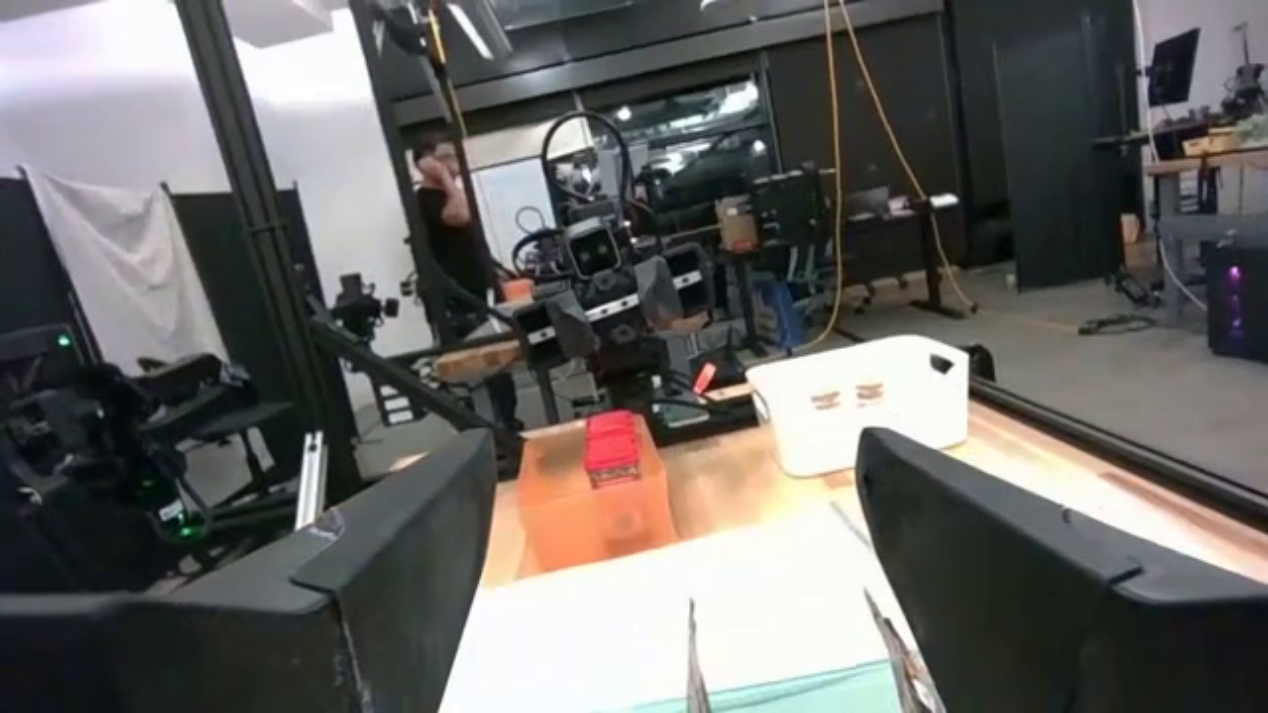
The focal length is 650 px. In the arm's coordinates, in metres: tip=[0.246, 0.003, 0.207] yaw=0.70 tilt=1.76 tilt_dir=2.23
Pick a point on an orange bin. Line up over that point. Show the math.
Orange bin: at (587, 525)
Where the gripper would land: below the picture
Offset right in the picture ≈ -0.084 m
Offset up in the picture ≈ 0.388 m
Picture right, in the arm's axes = (cos(yaw), sin(yaw)) = (cos(0.70), sin(0.70)) = (0.765, 0.644)
Picture up, in the arm's axes = (-sin(yaw), cos(yaw)) = (-0.644, 0.765)
Move = offset right × picture right + offset up × picture up = -0.084 × (0.765, 0.644) + 0.388 × (-0.644, 0.765) = (-0.314, 0.243) m
New position = tip + move = (0.246, 0.003) + (-0.314, 0.243) = (-0.068, 0.246) m
Length of the move = √((-0.314)² + 0.243²) = 0.397 m
Already lined up (within 0.02 m)? 0.397 ≥ 0.02, so no
